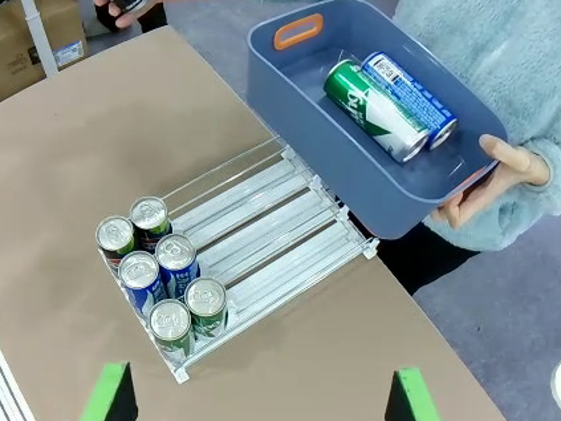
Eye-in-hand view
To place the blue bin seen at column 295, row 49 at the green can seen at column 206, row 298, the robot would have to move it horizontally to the left in the image.
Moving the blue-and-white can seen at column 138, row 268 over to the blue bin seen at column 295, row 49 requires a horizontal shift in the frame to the right.
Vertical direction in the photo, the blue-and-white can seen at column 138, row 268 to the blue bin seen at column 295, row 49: up.
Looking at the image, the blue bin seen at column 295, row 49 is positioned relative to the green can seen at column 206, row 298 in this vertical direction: up.
